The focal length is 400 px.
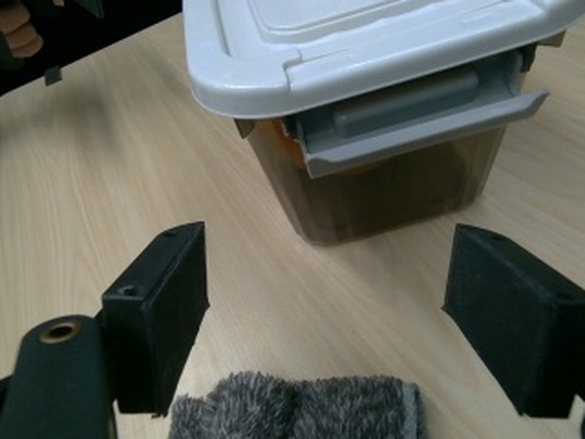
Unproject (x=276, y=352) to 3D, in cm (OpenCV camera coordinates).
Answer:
(-0.9, 7.3, 22.0)

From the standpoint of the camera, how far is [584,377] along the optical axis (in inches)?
2.58

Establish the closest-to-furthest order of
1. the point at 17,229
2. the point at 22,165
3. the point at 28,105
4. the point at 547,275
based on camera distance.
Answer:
the point at 547,275, the point at 17,229, the point at 22,165, the point at 28,105

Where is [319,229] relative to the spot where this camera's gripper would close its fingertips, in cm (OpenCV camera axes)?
(0.8, -0.1, 12.7)

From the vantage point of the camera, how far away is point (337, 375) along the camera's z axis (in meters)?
0.205

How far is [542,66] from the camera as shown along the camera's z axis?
0.324m

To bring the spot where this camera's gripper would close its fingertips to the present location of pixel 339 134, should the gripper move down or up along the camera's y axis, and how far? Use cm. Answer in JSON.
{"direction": "up", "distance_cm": 4.1}

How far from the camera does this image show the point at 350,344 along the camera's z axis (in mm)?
213

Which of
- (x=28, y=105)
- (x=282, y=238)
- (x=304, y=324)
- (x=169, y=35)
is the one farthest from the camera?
(x=169, y=35)

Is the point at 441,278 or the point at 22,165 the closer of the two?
the point at 441,278

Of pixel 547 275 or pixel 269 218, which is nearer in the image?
pixel 547 275

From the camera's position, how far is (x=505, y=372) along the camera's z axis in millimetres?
78

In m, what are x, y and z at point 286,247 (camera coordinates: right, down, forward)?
(-0.004, 0.019, 0.264)

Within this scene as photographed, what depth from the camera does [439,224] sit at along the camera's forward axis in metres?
0.250

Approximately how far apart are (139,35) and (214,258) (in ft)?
1.396

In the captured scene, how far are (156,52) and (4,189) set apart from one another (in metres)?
0.244

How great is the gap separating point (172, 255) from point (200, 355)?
0.540 ft

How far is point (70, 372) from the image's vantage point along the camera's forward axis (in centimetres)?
5.5

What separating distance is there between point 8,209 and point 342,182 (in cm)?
32.6

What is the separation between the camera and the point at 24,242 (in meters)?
0.325

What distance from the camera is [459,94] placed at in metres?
0.156

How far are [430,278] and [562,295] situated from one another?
16.6cm

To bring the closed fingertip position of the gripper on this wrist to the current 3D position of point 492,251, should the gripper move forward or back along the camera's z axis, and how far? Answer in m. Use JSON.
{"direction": "back", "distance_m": 0.030}

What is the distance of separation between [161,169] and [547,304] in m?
0.327

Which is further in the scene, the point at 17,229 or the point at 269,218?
the point at 17,229

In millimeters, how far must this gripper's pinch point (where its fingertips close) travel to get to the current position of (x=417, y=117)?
79

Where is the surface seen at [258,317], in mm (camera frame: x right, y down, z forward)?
(-20, 58, 236)
